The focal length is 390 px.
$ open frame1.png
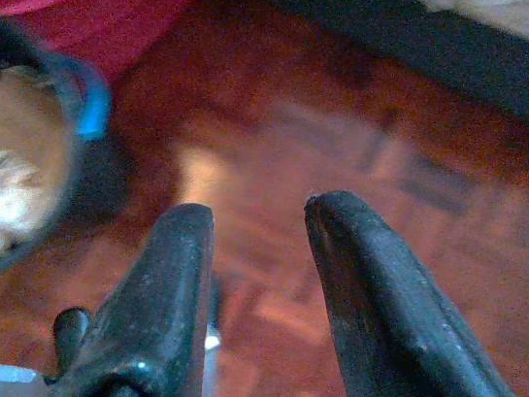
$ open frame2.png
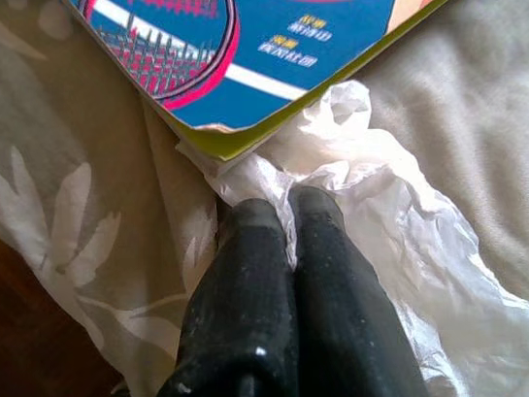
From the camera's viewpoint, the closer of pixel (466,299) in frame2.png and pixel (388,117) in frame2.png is pixel (466,299) in frame2.png.
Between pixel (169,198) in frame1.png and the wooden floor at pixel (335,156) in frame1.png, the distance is 30 cm.
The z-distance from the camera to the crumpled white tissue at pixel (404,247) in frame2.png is 10 cm.
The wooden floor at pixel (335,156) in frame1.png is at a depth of 67 cm.
